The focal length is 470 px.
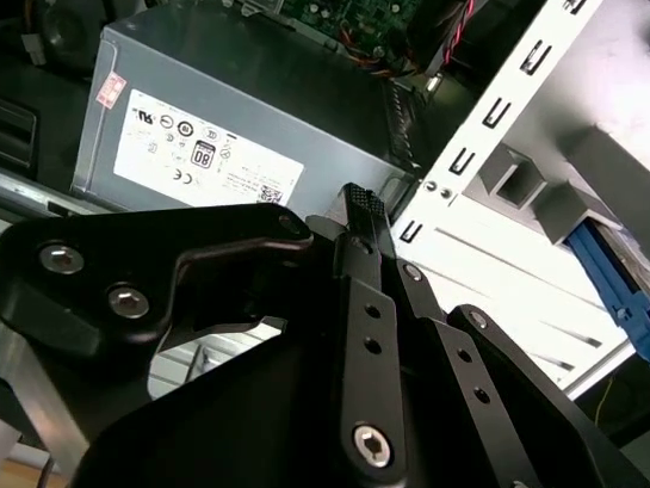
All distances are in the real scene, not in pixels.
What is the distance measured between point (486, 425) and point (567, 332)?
448 mm

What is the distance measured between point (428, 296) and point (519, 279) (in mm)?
347

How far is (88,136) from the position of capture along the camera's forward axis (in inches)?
8.10

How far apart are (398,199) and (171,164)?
0.103m

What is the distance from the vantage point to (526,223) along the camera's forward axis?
394 millimetres

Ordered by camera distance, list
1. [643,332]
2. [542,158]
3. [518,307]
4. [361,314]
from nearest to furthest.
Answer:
1. [361,314]
2. [643,332]
3. [542,158]
4. [518,307]

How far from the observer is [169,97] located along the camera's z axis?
19.4 cm

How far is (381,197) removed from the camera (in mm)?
213

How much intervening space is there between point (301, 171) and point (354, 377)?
0.146m

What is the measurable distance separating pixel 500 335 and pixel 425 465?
0.051 metres

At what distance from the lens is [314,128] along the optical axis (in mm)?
198

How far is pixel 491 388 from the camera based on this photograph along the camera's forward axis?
89 mm

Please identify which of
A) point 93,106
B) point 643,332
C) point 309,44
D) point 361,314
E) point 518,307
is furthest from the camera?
point 518,307

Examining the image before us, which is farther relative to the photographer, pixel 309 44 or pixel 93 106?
pixel 309 44

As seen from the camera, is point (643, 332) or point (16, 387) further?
point (643, 332)

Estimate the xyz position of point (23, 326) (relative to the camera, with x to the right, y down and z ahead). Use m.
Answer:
(-0.045, 0.012, 0.069)

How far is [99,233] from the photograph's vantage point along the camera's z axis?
0.271 feet

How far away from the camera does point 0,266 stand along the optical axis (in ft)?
0.224

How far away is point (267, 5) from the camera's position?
0.284 meters

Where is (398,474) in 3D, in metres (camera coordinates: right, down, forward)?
(0.010, 0.030, 0.061)

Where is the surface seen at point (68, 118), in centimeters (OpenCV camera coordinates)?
(-16.3, -8.0, 29.9)

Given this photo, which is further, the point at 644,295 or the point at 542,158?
the point at 542,158

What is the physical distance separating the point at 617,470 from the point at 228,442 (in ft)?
0.230
